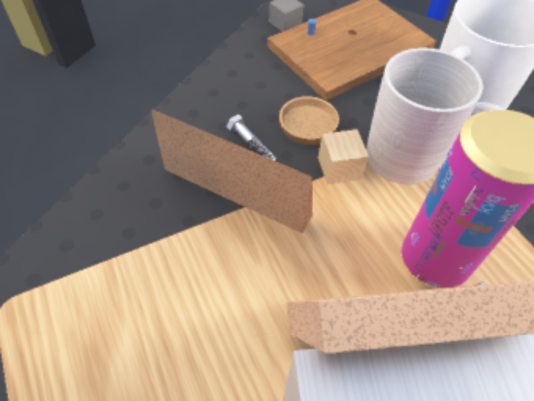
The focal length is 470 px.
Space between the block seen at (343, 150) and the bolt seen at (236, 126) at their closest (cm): 3.8
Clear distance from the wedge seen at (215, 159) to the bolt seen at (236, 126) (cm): 2.4
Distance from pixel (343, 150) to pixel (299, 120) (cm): 7.5
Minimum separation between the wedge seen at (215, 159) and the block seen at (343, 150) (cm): 3.5
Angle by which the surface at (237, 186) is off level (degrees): 90
